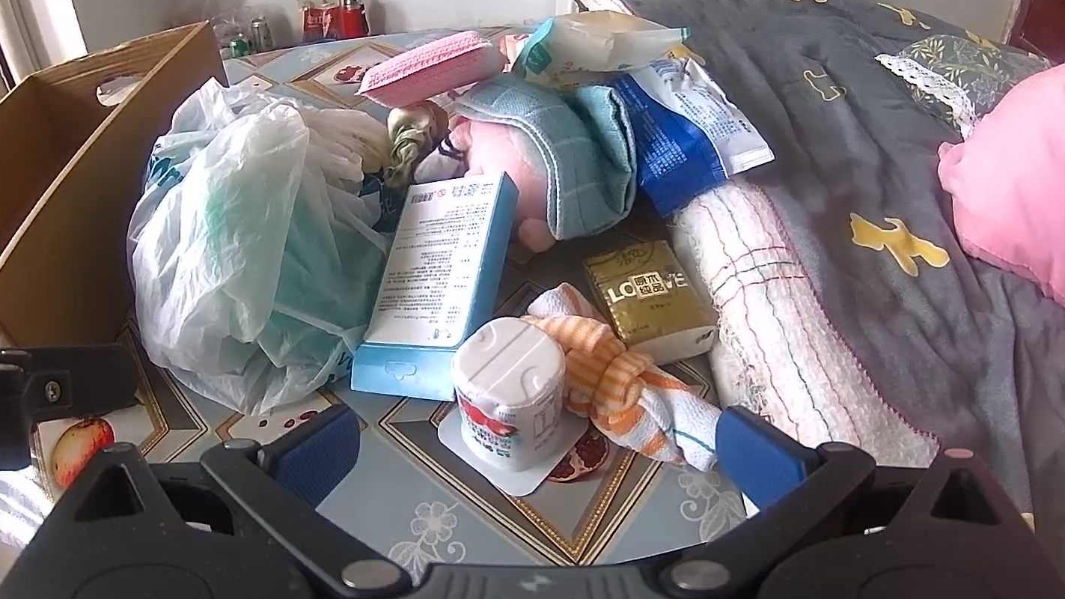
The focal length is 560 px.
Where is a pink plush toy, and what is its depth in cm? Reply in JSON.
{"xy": [492, 149], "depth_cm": 34.7}
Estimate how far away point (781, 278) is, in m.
0.30
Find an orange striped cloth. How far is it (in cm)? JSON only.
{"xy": [633, 403], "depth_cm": 26.9}
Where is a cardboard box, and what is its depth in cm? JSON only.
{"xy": [72, 189], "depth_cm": 29.3}
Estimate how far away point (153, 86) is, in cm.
37.7
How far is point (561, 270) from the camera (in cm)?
35.8
